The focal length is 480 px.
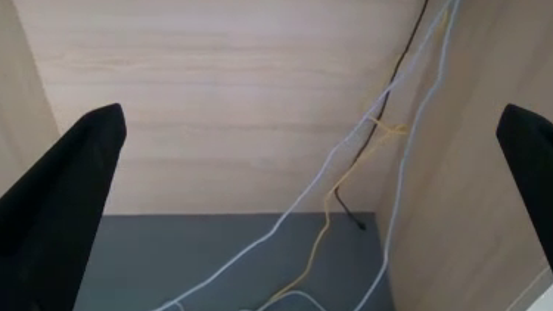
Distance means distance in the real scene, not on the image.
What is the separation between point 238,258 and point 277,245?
116 millimetres

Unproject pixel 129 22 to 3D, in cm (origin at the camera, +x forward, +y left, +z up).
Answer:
(95.7, 28.4, 25.7)

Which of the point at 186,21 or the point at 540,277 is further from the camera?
the point at 186,21

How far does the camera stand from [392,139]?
1.235 m

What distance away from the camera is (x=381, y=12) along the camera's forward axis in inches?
38.06

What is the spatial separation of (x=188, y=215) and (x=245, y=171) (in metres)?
0.253

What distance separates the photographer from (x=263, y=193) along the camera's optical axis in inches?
54.36

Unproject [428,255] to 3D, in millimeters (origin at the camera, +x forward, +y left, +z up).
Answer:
(1094, -336, -221)

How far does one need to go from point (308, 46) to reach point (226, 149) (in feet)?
1.181

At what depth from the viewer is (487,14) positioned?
32.89 inches

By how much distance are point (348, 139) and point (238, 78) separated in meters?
0.332

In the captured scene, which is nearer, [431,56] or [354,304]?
[431,56]

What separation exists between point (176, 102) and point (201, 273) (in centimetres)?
48.7

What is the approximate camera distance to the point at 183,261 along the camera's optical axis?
1351 mm

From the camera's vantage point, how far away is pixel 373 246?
1392 millimetres

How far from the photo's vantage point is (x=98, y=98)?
42.82 inches

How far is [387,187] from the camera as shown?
136.2 cm

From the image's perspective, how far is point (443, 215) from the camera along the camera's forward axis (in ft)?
3.353

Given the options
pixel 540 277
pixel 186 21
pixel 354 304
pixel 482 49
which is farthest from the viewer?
pixel 354 304

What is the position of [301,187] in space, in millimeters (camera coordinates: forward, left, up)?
(1366, -72, -90)

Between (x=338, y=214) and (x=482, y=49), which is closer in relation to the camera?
(x=482, y=49)

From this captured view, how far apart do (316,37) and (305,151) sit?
0.339 meters

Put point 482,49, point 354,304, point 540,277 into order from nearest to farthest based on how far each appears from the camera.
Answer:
point 540,277 → point 482,49 → point 354,304
